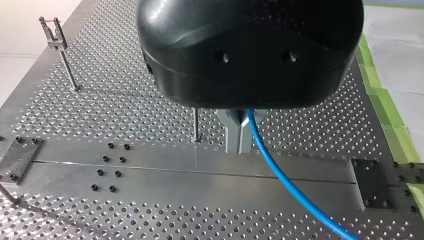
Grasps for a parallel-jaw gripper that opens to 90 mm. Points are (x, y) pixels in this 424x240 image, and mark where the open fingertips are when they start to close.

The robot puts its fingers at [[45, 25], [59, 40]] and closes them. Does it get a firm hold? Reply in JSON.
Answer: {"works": true}

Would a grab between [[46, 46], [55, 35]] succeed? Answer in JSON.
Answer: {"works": false, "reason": "finger_hits_object"}

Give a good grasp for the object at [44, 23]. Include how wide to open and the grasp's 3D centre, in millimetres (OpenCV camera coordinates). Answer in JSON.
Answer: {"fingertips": [[45, 42], [62, 24]], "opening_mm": 63, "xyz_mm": [-304, -177, 577]}

